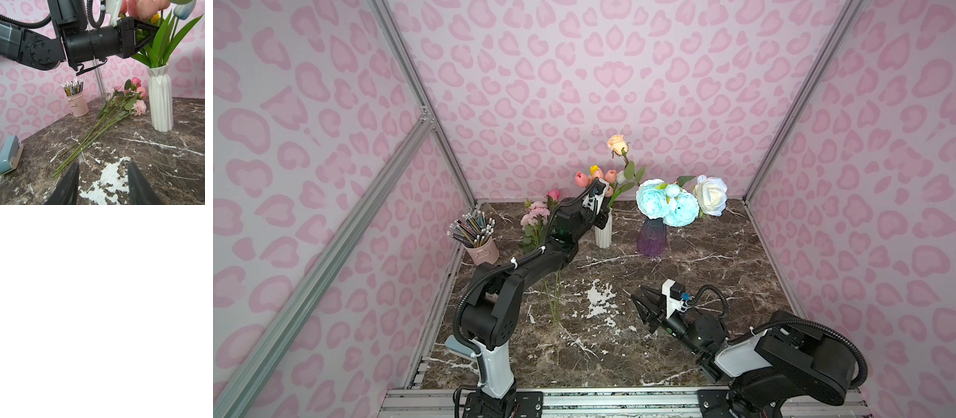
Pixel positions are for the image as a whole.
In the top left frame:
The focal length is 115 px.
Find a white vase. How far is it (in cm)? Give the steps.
Location: (161, 106)
Edges: (158, 67), (163, 131)
Span in the image = √((163 - 158)² + (131 - 67)²) = 64 px
True span ≈ 17.9 cm
Depth = focal length × true span / span in the image = 115 × 17.9 / 64 = 32.2 cm
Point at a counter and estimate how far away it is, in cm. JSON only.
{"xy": [179, 150], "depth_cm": 28.0}
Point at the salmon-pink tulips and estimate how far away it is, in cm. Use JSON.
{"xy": [145, 8], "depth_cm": 23.9}
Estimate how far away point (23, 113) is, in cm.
62.0
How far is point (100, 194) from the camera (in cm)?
24.1
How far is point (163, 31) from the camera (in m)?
0.246
